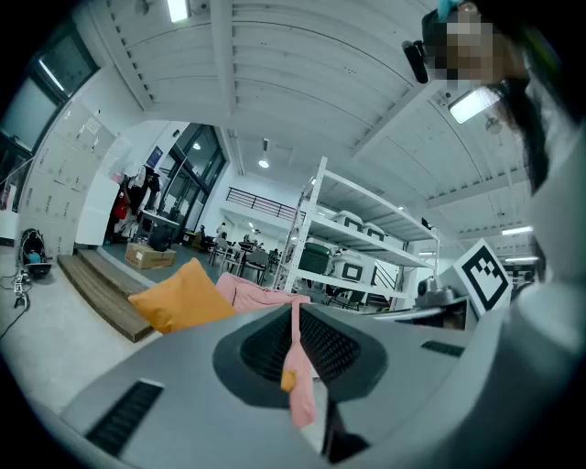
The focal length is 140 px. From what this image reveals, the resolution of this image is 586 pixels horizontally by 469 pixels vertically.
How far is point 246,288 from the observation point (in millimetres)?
853

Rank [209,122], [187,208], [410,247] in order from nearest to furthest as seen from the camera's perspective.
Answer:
1. [209,122]
2. [410,247]
3. [187,208]

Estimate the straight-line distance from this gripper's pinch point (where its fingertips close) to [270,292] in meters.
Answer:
0.828

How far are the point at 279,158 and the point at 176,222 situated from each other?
4.755 m

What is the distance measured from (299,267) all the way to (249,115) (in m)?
2.101

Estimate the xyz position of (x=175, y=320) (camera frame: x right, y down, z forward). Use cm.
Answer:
(-40.6, 28.9, 34.7)

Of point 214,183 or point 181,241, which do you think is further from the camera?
point 214,183

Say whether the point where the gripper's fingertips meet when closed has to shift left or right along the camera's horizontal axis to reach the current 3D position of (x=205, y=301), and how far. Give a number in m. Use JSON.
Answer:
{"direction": "left", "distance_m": 0.386}

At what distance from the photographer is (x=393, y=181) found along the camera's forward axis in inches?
80.50

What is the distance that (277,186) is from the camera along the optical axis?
22.090 ft

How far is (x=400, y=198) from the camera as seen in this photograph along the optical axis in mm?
2353

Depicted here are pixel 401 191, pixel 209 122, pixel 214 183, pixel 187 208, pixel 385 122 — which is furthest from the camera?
pixel 214 183

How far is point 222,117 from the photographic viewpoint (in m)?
1.500

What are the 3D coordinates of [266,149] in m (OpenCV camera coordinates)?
(-1.049, -3.470, 4.964)

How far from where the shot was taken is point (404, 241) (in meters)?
1.934

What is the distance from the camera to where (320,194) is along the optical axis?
147.9cm

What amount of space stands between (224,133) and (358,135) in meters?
5.139

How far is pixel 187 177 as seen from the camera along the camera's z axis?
12.829ft

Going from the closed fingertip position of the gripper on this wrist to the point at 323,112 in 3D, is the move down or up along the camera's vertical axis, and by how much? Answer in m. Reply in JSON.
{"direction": "up", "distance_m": 1.609}

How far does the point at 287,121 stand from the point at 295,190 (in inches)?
209.35

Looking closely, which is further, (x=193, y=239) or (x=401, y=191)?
(x=193, y=239)

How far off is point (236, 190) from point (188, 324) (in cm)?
675.5

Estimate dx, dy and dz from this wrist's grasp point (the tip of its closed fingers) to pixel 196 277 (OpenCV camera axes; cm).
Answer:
(-44.5, 13.1, 42.9)

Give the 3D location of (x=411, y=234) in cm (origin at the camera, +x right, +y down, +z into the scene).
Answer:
(166.7, -2.0, 160.3)

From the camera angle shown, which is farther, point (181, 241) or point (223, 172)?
point (223, 172)

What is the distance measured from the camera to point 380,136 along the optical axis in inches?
49.45

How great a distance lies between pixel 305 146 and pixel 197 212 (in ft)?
17.938
